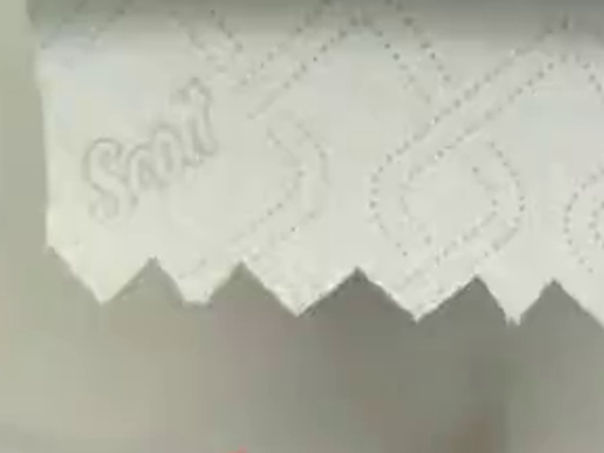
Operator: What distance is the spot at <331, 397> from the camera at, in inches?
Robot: about 14.9 in
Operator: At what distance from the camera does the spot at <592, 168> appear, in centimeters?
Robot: about 9.7 cm
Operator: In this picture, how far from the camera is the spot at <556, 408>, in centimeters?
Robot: about 33.2 cm
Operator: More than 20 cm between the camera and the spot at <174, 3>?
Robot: no
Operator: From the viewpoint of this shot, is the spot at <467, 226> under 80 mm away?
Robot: no
